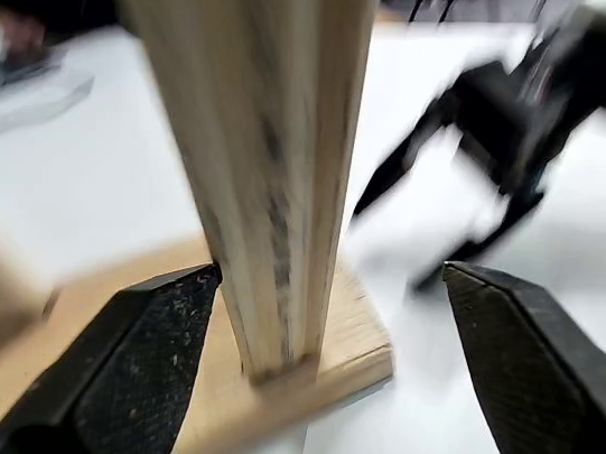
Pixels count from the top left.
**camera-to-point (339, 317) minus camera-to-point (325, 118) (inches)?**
4.0 in

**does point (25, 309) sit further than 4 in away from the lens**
Yes

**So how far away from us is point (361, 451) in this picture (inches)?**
5.2 in

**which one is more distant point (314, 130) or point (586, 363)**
Point (314, 130)

